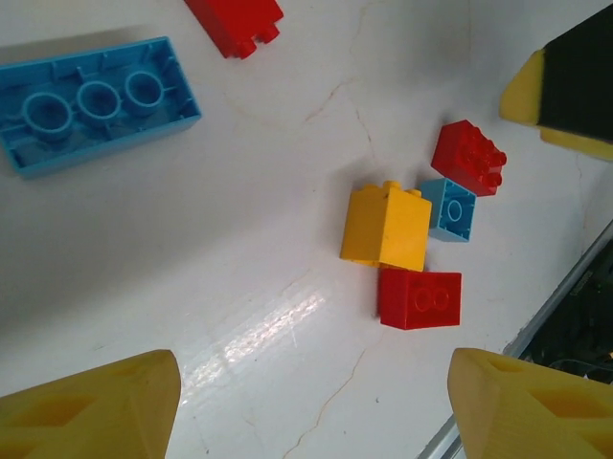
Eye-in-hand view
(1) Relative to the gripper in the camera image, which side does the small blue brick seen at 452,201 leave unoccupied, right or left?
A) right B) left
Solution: B) left
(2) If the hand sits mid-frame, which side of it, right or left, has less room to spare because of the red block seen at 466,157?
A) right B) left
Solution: A) right
